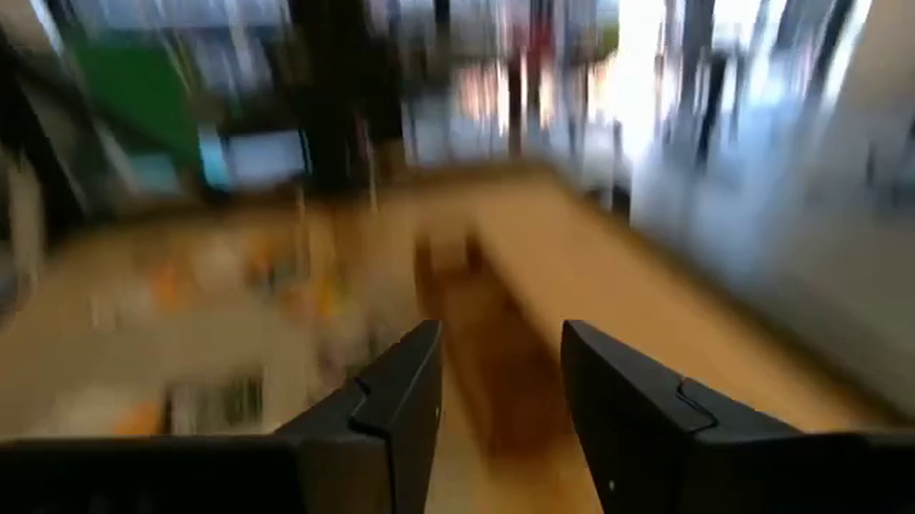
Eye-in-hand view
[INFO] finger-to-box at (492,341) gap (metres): 0.272
